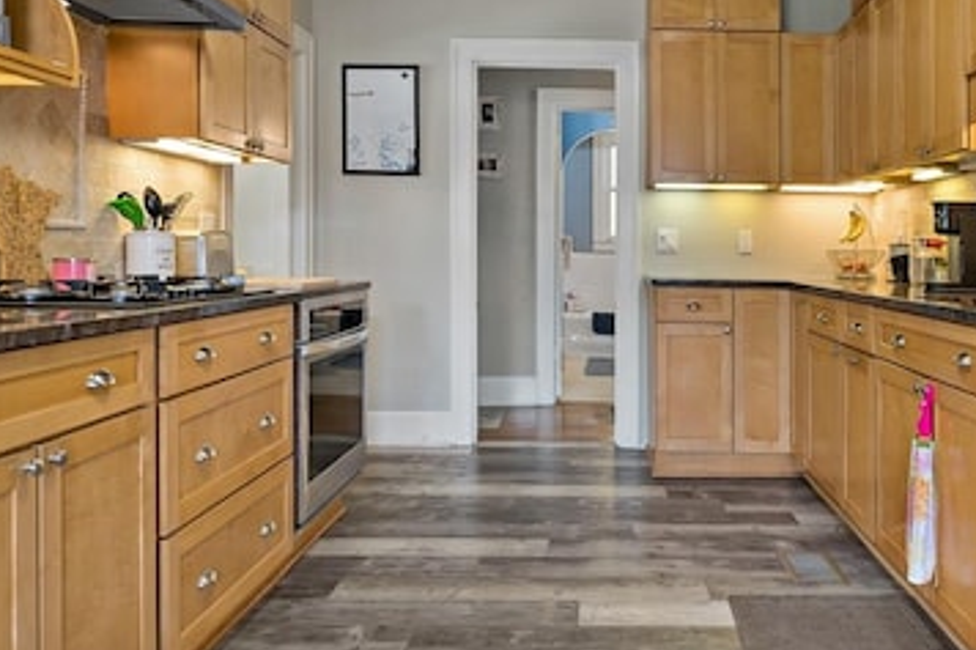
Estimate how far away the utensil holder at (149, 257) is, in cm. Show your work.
Endpoints: (122, 254), (175, 254)
Actual size: about 14.9 cm
Apparent size = 175 - 122 = 53 px
Focal length: about 1030 px
Distance from the camera = focal length * actual size / apparent size = 1030 * 14.9 / 53 = 289.6 cm
